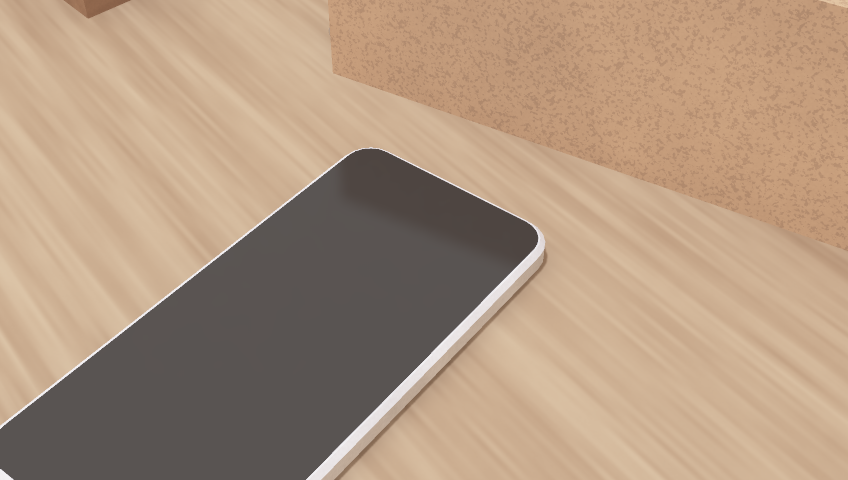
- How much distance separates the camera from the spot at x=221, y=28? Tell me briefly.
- Approximately 0.400 m.
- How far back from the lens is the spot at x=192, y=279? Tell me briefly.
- It's roughly 0.298 m from the lens.
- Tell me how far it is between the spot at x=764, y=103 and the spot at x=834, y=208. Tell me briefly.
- Estimated: 0.038 m.
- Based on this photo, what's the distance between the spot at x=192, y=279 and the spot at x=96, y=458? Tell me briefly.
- Just about 0.059 m.
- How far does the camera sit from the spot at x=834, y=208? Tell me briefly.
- Around 0.311 m.
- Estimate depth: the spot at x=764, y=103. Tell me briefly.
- Roughly 0.301 m.
